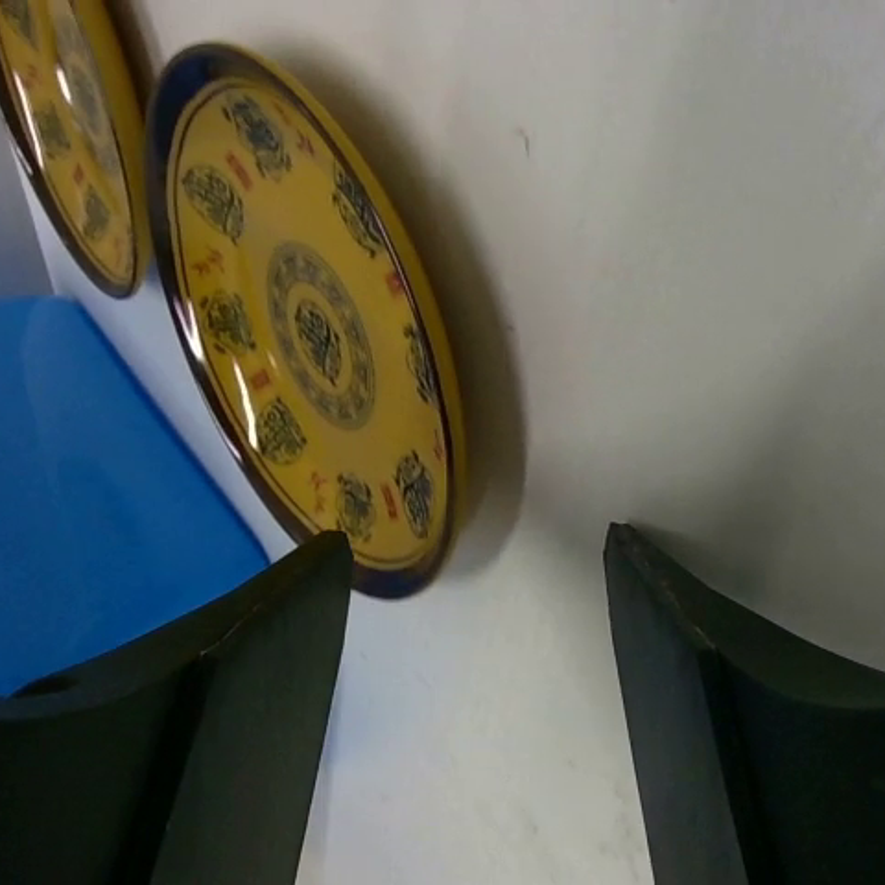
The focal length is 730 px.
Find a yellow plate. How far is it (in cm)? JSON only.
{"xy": [305, 312], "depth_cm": 20.4}
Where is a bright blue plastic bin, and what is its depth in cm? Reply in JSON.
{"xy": [70, 530], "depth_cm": 31.0}
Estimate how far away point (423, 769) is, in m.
0.300
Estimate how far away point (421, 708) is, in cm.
27.3
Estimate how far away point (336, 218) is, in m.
0.173
